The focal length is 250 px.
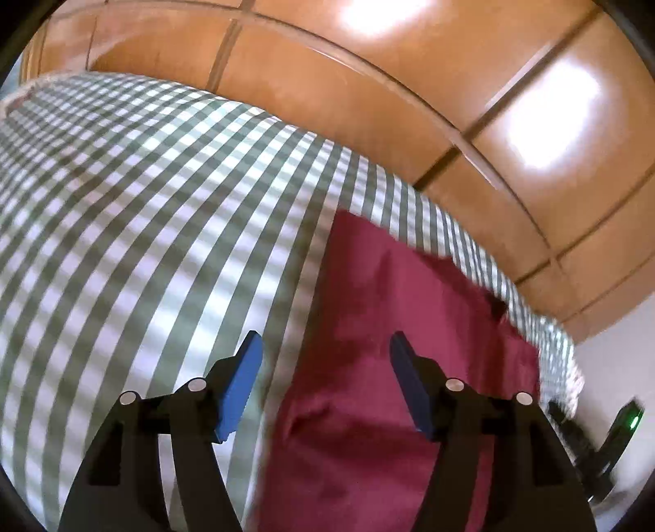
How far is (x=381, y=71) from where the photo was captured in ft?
0.839

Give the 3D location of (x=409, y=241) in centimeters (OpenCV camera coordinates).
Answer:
(10.0, -3.9, 29.7)

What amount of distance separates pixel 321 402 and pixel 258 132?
0.924 ft

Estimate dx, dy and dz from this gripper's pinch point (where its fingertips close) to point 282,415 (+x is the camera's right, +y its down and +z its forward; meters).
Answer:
(-0.026, 0.048, 0.001)

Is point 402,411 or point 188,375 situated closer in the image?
point 188,375

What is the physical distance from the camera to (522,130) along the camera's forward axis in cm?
25.4

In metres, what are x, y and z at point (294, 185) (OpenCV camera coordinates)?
(-0.033, -0.090, 0.247)

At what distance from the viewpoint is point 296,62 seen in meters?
0.259

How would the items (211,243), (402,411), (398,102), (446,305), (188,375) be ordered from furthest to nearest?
(398,102), (446,305), (211,243), (402,411), (188,375)

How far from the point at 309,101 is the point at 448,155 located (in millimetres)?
224

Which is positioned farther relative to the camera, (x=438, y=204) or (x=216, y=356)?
(x=438, y=204)

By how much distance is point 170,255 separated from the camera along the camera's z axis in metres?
0.148

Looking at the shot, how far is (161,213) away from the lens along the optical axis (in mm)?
159

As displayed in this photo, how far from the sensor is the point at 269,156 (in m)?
0.251

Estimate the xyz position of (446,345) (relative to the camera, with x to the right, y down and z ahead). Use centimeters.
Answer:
(10.5, 6.3, 20.1)

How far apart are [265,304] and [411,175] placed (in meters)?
0.324

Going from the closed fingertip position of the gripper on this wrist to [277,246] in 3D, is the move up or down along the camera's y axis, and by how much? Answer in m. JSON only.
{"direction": "up", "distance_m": 0.056}

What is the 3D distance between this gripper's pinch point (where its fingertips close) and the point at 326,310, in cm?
4.4

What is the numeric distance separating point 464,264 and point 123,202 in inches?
16.52

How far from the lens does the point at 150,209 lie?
155 millimetres

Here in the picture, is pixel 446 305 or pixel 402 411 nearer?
pixel 402 411

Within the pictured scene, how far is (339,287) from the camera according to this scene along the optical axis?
0.181 metres

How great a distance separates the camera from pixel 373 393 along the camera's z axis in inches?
5.70

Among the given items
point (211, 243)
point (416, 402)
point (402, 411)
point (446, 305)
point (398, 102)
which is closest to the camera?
point (416, 402)

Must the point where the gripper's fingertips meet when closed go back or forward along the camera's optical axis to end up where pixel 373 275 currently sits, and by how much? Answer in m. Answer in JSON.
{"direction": "forward", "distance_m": 0.060}

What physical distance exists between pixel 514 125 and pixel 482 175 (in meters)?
0.108

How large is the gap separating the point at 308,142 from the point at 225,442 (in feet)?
1.059
